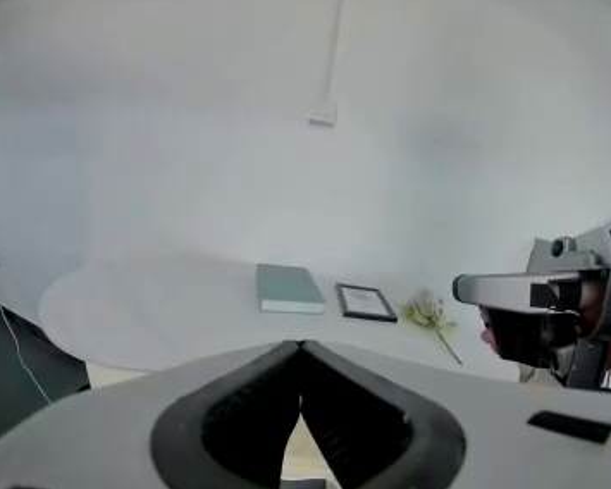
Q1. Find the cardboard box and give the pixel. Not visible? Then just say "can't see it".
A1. can't see it

Q2. Can the camera see the table right now? Yes or no?
A2. yes

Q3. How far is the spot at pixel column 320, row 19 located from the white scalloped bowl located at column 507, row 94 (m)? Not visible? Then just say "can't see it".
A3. can't see it

